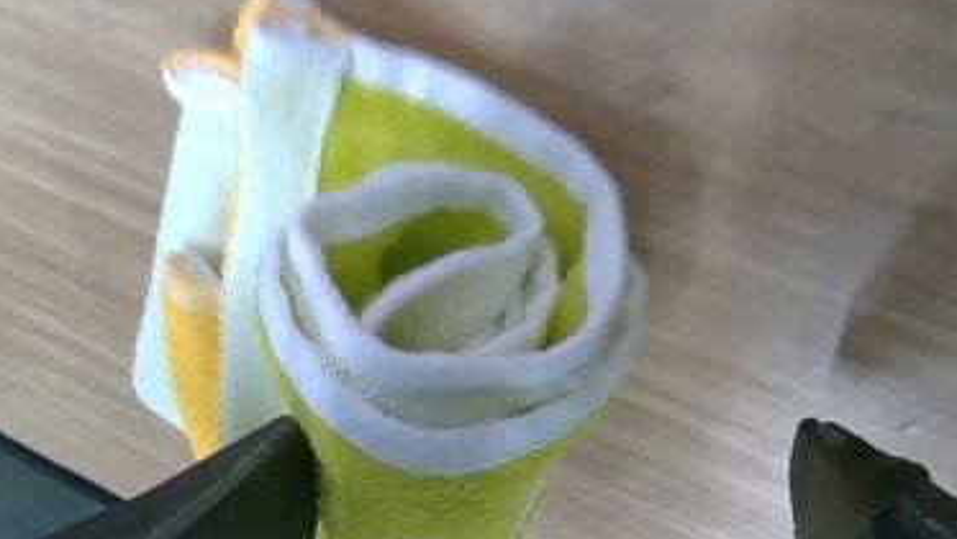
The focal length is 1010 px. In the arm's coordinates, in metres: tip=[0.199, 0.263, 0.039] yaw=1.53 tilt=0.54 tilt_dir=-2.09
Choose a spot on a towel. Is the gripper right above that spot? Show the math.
Towel: at (393, 263)
Going straight down, the gripper lands at: (551, 435)
Offset right in the image ≈ -0.024 m
Offset up in the image ≈ 0.024 m
Image right, in the arm's axes = (cos(yaw), sin(yaw)) = (cos(1.53), sin(1.53)) = (0.041, 0.999)
Image up, in the arm's axes = (-sin(yaw), cos(yaw)) = (-0.999, 0.041)
Move = offset right × image right + offset up × image up = -0.024 × (0.041, 0.999) + 0.024 × (-0.999, 0.041) = (-0.025, -0.023) m
Target = tip + move = (0.199, 0.263) + (-0.025, -0.023) = (0.174, 0.240) m
Length of the move = √((-0.025)² + (-0.023)²) = 0.034 m
Lined up (within 0.02 m)? 0.034 ≥ 0.02, so no
